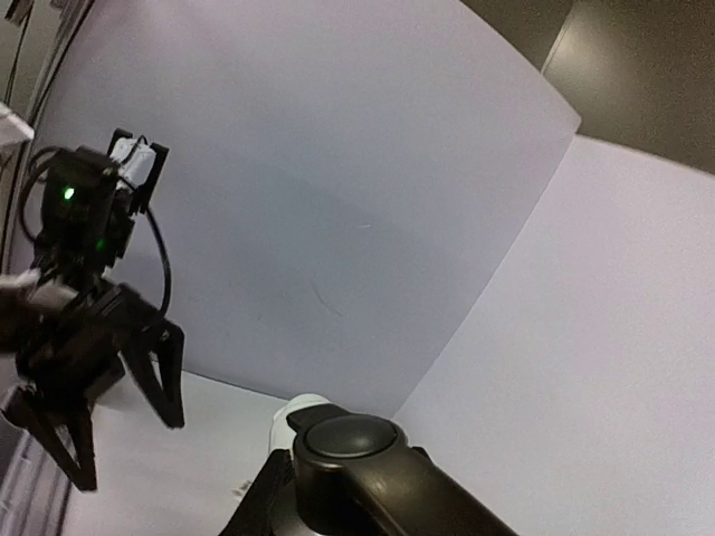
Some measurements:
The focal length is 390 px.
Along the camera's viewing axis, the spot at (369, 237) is 31.6 inches out.
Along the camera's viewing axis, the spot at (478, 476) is 28.3 inches out.
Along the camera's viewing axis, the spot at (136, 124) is 23.0 inches out.
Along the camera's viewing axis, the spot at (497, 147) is 31.1 inches out.
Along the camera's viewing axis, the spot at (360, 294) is 33.7 inches out.
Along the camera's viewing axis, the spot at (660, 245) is 22.7 inches out.
